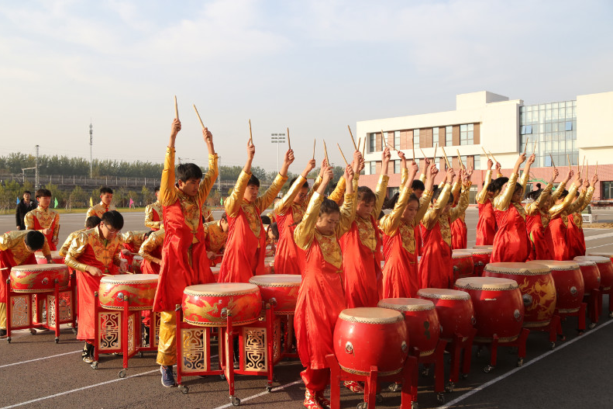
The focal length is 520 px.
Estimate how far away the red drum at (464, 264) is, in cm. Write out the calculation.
Endpoints: (463, 249), (463, 277)
Physical size ≈ 36.2 cm
Size in the image = 277 − 249 = 28 px
Distance from the camera = focal length × physical size ÷ size in the image = 520 × 36.2 ÷ 28 = 672.3 cm
